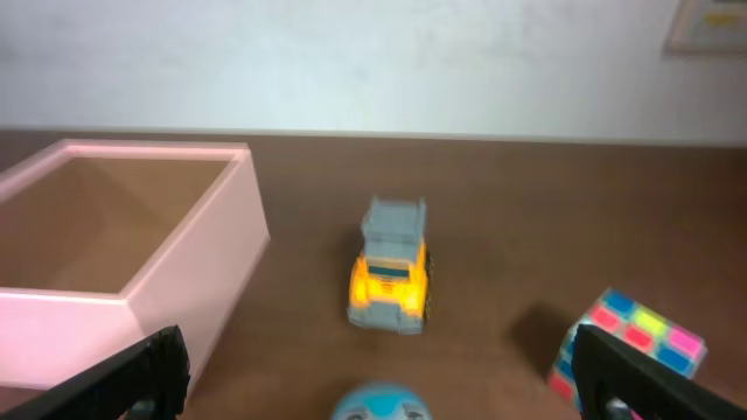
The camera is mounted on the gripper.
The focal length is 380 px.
Using the camera's axis convention (x right, y down, z forward), give the vector in centimetres that goes from the gripper's fingertips to the yellow toy truck.
(1.5, 1.8, 18.7)

hey, could you tell me where the blue round face toy is compared to the gripper's fingertips? i'd like x, y, z in centimetres, with the camera's axes being x right, y down, z forward.
(0.7, 6.6, 10.1)

